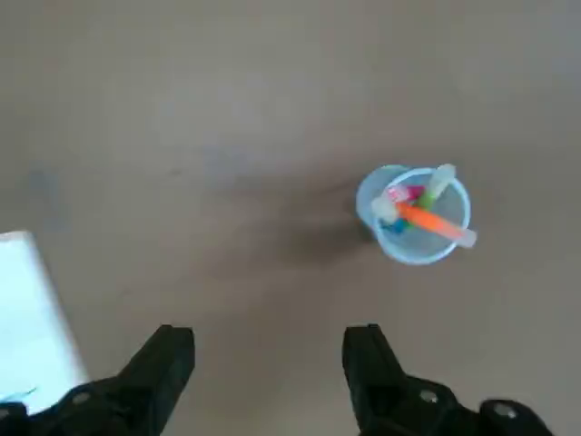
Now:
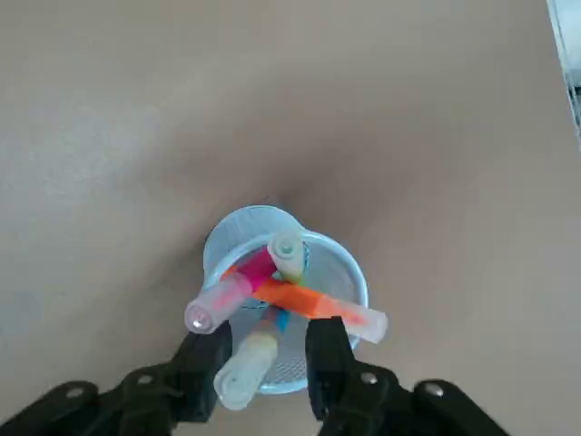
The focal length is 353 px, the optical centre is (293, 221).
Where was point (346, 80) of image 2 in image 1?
[487, 111]
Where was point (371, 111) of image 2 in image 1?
[496, 135]
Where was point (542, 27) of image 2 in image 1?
out of view
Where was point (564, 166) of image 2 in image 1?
out of view
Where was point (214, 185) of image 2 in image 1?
[385, 145]
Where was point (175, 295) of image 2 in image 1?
[334, 201]
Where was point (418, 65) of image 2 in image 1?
[537, 117]
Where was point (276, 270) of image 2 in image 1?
[415, 199]
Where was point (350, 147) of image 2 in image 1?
[474, 153]
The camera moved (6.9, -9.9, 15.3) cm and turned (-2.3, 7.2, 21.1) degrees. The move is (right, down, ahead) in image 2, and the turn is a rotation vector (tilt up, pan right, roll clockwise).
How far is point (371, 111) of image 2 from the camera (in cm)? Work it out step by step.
Match in image 1: (496, 135)
Lens distortion: small
Corrected for the turn = (496, 135) rotated by (2.3, -7.2, -21.1) degrees = (400, 68)
Parallax in y = 68 - 111 = -43 px
Pixels from centre = 68 - 221 = -153 px
Depth = (focal length · move down - pixels from centre · move ahead) / parallax = (353 · (-9.9) - (-153) · 15.3) / (-43) = (-3494.7 - (-2340.9)) / (-43) = -1153.8 / (-43) = 26.8 cm
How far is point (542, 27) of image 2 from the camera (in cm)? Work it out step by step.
Match in image 1: out of view, so can't triangulate
Estimated depth ≈ 28.5 cm
